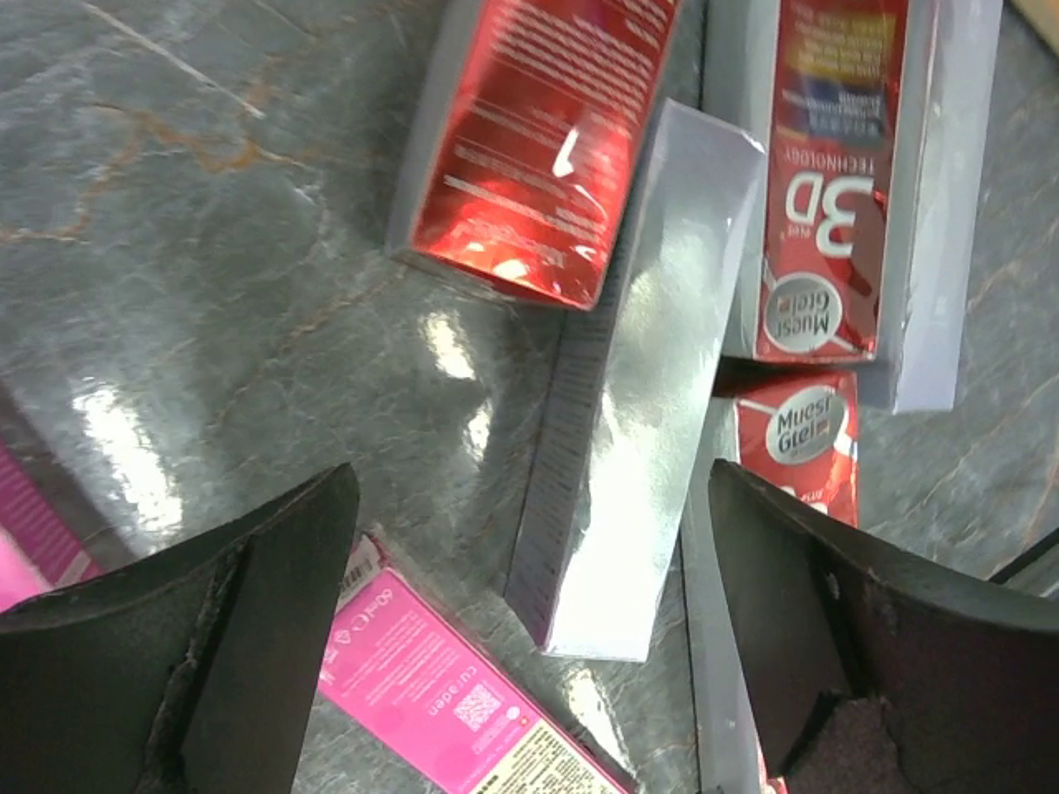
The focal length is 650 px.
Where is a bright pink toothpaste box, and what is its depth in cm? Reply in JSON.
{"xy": [402, 674], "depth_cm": 18.8}
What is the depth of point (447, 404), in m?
0.216
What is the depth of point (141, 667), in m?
0.069
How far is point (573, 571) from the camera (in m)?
0.192
